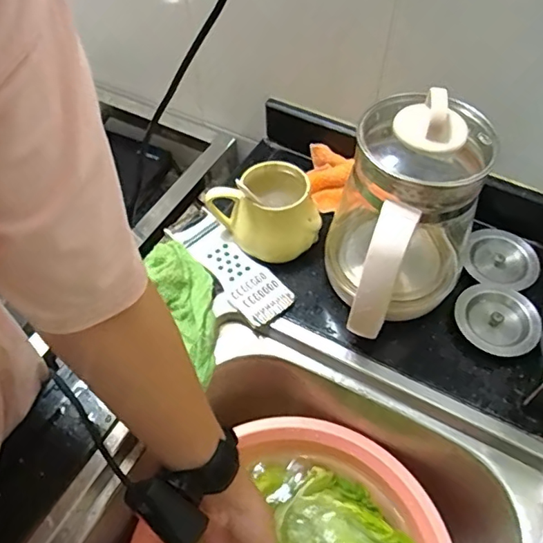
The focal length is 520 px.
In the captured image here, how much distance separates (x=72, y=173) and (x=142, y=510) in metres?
0.281

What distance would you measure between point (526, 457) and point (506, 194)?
282 millimetres

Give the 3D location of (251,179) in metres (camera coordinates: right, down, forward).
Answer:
(-0.021, -0.098, 0.555)

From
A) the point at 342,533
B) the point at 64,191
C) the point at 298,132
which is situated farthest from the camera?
the point at 298,132

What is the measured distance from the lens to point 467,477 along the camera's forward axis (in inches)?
20.06

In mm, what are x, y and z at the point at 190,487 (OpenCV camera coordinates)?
(-67, 180, 430)

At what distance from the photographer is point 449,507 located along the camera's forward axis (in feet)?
1.683

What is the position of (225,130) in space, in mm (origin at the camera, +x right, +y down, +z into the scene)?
(-65, -200, 743)

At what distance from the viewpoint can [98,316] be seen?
0.319 metres

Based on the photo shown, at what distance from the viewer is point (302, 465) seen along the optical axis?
592 millimetres

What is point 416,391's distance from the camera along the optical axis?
0.491 m

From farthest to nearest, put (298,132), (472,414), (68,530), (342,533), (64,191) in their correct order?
(298,132) > (342,533) > (472,414) > (68,530) > (64,191)

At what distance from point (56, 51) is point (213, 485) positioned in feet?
1.128

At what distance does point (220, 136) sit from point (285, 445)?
43.0cm

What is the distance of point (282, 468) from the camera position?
0.578 m

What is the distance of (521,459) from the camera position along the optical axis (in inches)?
18.09

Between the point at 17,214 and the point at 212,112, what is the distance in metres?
0.537

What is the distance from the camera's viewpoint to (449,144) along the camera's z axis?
399 mm

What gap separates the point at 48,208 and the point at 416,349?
1.257 ft

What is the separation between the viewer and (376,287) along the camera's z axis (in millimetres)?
421

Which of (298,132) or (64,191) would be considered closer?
(64,191)

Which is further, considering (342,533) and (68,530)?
(342,533)

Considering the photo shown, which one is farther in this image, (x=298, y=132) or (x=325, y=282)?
(x=298, y=132)
